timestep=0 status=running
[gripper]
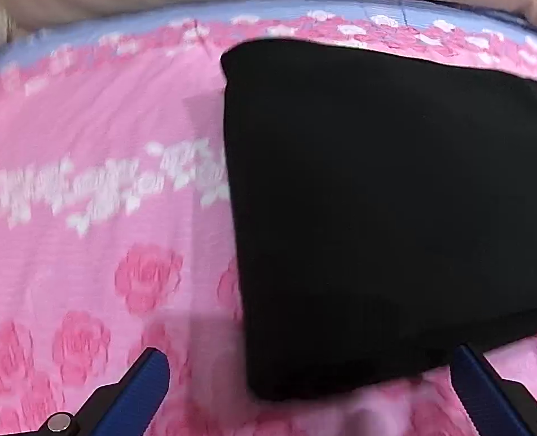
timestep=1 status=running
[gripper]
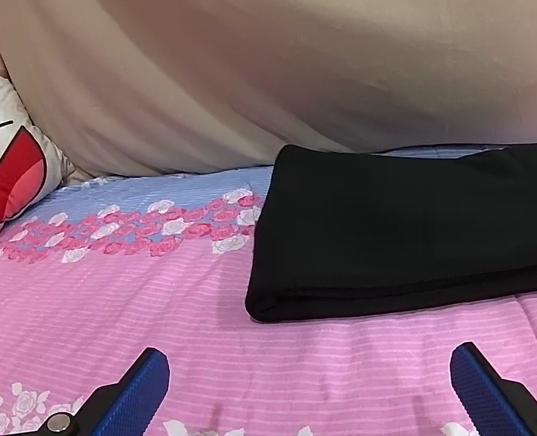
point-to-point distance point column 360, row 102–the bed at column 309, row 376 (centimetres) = 30.8
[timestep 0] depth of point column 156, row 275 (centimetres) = 16.3
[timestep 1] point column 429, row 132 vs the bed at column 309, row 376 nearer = bed at column 309, row 376
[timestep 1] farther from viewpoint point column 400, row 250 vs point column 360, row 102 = point column 360, row 102
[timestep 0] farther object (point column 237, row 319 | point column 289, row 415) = point column 237, row 319
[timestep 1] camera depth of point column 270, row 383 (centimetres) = 17.9
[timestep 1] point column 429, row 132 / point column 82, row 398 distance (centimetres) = 44.8
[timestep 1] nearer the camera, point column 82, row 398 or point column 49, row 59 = point column 82, row 398
